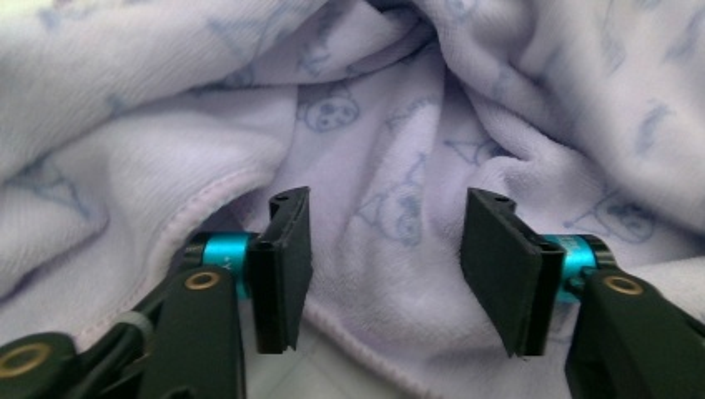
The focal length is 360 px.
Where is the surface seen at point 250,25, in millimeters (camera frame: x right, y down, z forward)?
(-30, -50, 104)

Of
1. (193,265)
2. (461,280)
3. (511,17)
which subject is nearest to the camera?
(193,265)

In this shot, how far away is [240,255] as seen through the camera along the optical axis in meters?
0.08

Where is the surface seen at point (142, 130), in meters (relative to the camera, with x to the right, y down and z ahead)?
(-0.057, -0.019, 0.098)

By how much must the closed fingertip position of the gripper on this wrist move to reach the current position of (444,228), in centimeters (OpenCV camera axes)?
(2.2, 0.3, 1.2)

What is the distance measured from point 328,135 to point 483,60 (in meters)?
0.07

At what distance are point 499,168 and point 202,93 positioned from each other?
0.348 feet

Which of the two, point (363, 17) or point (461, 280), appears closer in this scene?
point (461, 280)

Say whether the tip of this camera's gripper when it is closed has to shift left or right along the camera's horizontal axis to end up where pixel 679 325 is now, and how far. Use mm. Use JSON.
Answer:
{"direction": "right", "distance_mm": 45}

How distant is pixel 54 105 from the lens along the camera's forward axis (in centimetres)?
9.1

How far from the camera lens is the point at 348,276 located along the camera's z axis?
0.370ft

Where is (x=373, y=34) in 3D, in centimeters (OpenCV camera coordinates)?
(0.8, -6.7, 14.5)

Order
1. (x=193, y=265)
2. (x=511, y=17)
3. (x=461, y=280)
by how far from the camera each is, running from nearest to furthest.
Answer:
(x=193, y=265), (x=461, y=280), (x=511, y=17)

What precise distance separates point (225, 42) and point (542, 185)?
4.39 inches

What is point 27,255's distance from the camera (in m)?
0.09

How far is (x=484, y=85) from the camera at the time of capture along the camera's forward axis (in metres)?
0.14

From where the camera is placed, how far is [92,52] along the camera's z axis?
90 mm

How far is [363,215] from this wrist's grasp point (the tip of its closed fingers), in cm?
1.1

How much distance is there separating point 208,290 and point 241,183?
4.0 centimetres

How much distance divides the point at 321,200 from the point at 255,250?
0.191ft

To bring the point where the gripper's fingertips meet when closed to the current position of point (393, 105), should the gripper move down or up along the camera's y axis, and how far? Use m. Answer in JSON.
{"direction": "up", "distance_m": 0.046}

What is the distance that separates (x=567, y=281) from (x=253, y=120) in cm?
10.6

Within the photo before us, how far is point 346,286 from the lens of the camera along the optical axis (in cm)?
11.2

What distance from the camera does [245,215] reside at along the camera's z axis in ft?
0.42

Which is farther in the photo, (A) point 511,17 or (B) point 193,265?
(A) point 511,17

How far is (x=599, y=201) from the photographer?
0.415 feet

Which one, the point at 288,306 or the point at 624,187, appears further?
the point at 624,187
